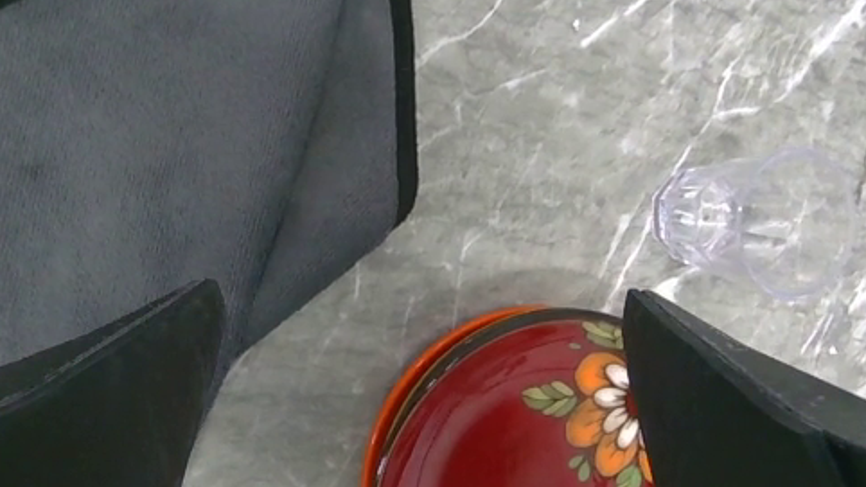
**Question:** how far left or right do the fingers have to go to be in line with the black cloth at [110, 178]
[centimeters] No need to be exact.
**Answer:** 12 cm to the left

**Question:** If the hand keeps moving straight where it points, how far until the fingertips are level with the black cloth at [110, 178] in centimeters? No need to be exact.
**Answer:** 10 cm

